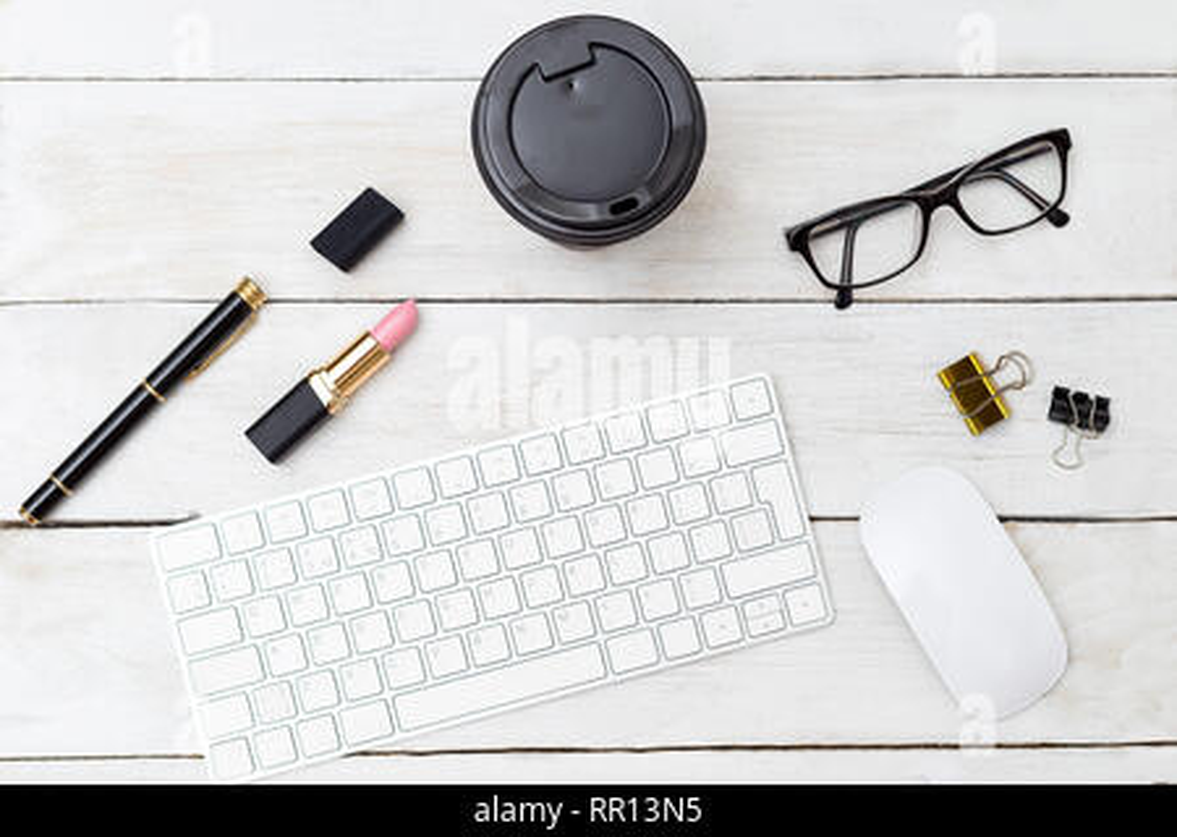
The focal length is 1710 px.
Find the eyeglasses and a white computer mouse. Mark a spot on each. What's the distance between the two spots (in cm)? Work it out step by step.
Eyeglasses: pixel (908, 215), depth ≈ 75.8 cm
White computer mouse: pixel (963, 589), depth ≈ 73.0 cm
Gap across the image ≈ 16.4 cm
Depth gap = 75.8 - 73.0 = 2.8 cm
Total distance = √(gap across the image² + depth gap²) = √(16.4² + 2.8²) = 16.6 cm
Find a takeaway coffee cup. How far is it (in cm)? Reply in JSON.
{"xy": [589, 129], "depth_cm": 69.2}
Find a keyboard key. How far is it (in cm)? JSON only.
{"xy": [500, 686], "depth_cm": 74.0}
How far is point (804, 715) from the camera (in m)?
0.749
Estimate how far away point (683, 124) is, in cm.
69.4
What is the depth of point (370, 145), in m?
0.757
